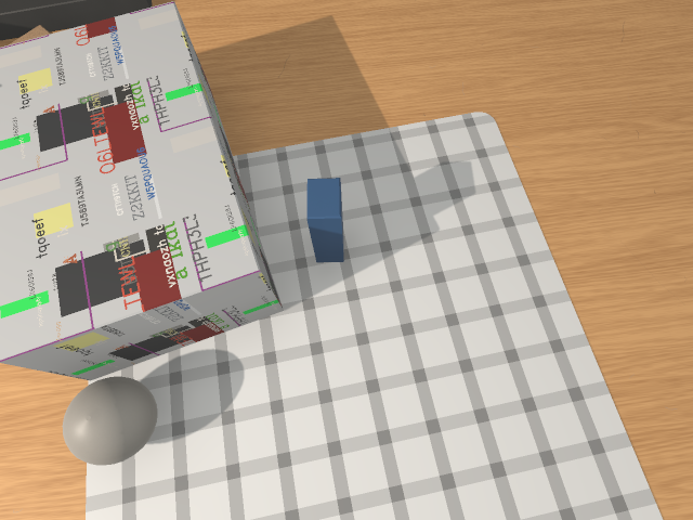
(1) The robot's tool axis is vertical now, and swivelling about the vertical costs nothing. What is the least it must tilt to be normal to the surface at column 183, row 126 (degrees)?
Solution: 0 deg
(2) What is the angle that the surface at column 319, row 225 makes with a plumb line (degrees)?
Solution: 0 deg
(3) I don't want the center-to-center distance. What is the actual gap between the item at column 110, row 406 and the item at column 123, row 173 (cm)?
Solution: 1 centimetre
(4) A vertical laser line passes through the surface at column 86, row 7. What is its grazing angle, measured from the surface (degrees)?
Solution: 0 deg
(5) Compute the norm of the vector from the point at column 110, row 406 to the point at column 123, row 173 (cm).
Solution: 11 centimetres
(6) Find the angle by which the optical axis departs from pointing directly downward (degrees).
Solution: 22 deg
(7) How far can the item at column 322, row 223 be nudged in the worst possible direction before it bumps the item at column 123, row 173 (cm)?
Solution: 3 centimetres
